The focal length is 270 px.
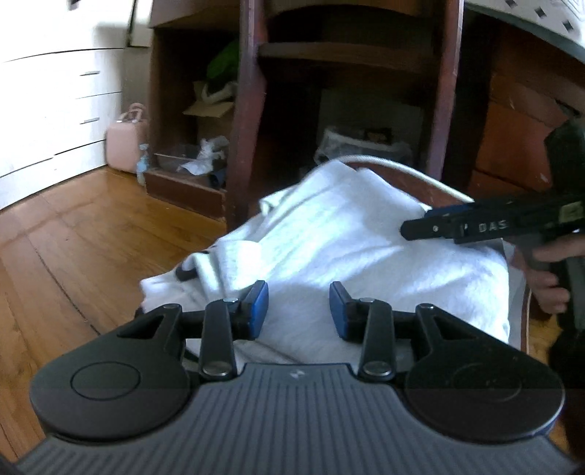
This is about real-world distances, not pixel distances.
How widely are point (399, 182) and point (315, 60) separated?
0.242 m

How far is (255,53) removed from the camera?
407mm

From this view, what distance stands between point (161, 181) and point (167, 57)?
0.411 meters

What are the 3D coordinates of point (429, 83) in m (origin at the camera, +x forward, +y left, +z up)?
(0.342, -0.205, 0.223)

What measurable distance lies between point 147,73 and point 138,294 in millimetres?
1157

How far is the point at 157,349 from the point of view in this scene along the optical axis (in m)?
0.063

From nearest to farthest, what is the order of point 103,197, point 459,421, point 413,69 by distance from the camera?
1. point 459,421
2. point 413,69
3. point 103,197

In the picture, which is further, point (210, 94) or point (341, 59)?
point (210, 94)

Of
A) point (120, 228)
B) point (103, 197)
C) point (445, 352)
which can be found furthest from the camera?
point (103, 197)

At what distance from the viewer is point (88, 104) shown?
805 mm

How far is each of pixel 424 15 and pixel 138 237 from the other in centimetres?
74.1

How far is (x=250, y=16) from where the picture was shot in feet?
1.198

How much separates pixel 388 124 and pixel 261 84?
17.57 inches

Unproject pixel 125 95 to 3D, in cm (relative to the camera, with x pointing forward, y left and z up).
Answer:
(97.0, 81.0, 61.8)

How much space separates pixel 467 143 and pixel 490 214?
14.63 inches

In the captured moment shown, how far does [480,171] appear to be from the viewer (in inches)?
15.93

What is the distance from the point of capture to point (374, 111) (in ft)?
2.448

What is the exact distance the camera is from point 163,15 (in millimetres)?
517

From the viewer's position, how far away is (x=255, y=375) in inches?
2.43

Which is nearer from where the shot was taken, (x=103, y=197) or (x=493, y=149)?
(x=493, y=149)

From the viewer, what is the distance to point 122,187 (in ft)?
2.713

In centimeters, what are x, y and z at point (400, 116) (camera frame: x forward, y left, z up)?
(71.2, -30.5, 32.6)

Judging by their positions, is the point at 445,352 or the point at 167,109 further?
the point at 167,109
